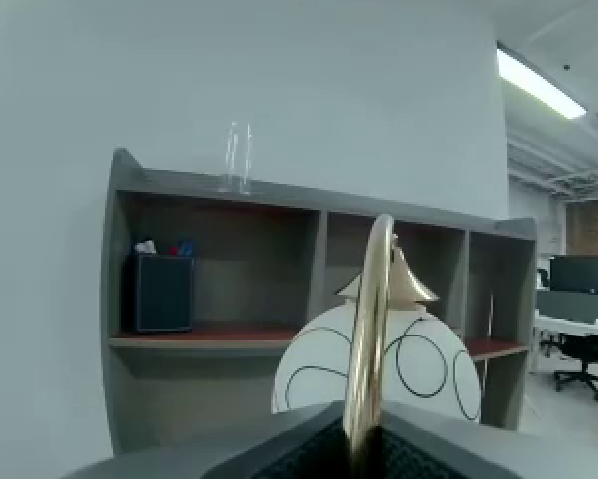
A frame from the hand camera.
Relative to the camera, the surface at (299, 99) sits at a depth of 61 cm.
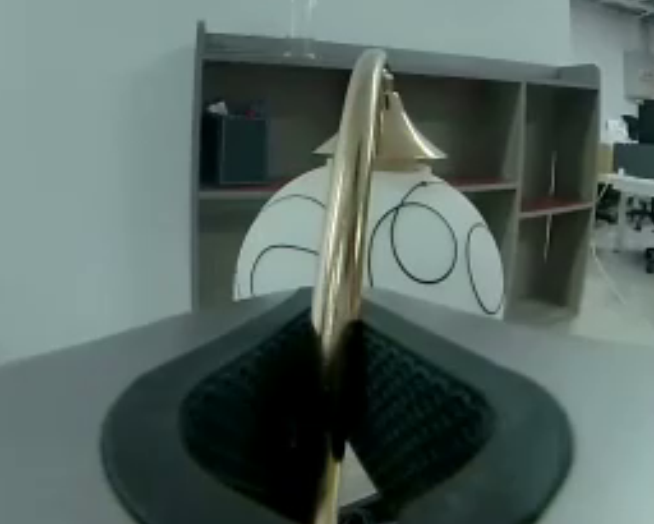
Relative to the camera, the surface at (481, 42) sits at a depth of 74 cm.
